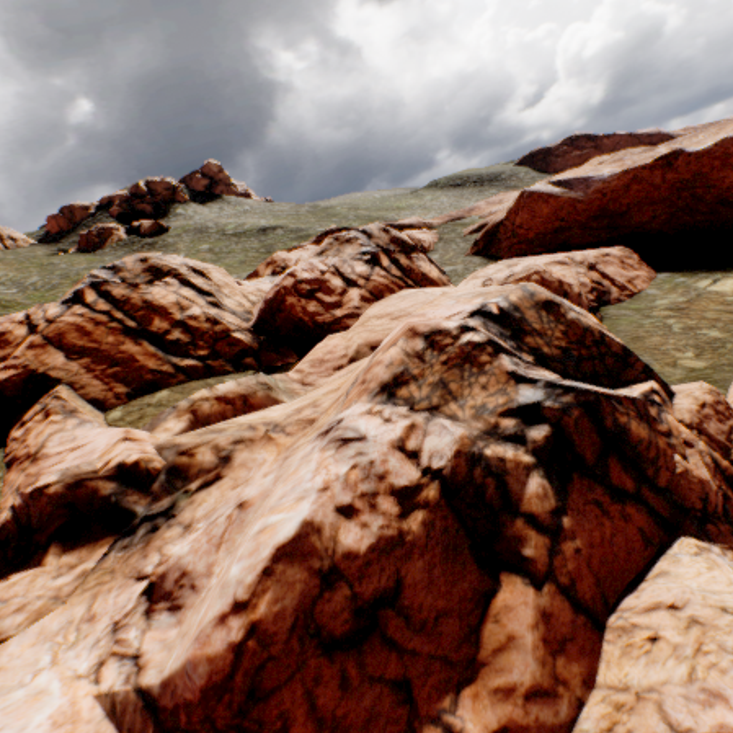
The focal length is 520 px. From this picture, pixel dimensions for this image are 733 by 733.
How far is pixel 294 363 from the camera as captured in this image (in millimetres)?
30299

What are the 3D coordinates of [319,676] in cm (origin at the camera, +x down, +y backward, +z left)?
(483, -849, 72)

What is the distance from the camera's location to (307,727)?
838cm

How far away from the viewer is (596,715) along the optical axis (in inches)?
334

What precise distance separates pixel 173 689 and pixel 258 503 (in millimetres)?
4595

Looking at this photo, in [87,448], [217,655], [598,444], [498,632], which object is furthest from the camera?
[87,448]

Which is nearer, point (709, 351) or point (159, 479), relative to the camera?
point (159, 479)

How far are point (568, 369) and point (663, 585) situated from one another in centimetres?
634

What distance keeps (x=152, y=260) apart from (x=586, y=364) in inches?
1177

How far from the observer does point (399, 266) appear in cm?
3581

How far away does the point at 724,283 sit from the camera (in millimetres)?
30269

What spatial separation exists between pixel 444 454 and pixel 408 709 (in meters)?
4.38

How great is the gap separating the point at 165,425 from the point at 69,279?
45.8m

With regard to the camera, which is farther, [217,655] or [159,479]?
[159,479]

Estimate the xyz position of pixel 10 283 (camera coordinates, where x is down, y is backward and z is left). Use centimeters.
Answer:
(-928, -5865, 3872)

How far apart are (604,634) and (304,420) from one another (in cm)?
1056

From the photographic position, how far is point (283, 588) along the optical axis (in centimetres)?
861

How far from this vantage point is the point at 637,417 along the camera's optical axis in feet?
40.9

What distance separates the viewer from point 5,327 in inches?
1218

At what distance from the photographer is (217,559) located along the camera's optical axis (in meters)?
12.9

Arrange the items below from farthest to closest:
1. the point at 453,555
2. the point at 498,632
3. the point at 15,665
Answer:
1. the point at 15,665
2. the point at 453,555
3. the point at 498,632

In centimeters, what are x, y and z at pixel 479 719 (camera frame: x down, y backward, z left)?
(560, -855, -182)

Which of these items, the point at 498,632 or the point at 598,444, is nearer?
the point at 498,632
